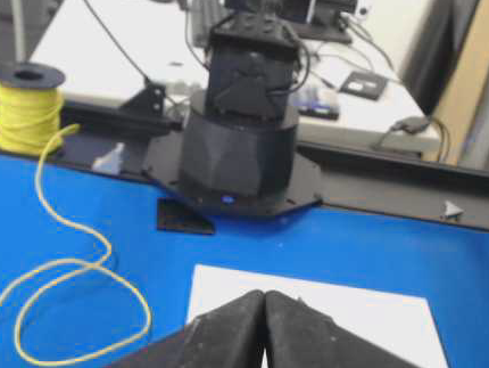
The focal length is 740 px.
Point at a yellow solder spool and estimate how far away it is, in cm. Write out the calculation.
Position in the image: (26, 105)
Edge pixels: (28, 63), (28, 155)
Span in the image = 155 - 63 = 92 px
Physical span ≈ 10.3 cm
Depth = focal length * physical span / span in the image = 740 * 10.3 / 92 = 82.8 cm
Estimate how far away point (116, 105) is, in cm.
104.9
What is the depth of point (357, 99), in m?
1.257
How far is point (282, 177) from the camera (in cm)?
76.0
